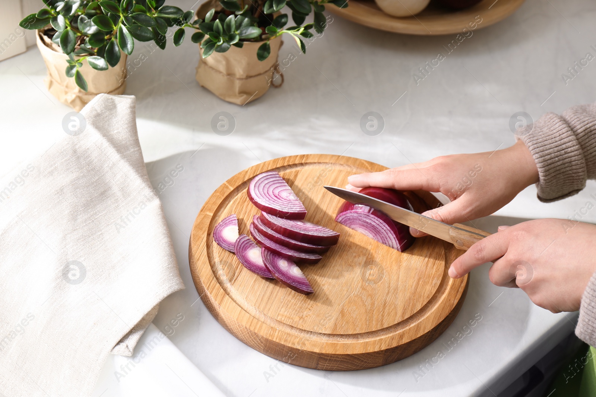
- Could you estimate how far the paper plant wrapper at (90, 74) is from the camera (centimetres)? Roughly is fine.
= 79
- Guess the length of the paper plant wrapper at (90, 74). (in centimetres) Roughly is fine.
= 10
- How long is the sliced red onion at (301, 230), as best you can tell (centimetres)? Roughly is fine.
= 8
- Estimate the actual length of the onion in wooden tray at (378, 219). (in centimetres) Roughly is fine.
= 8
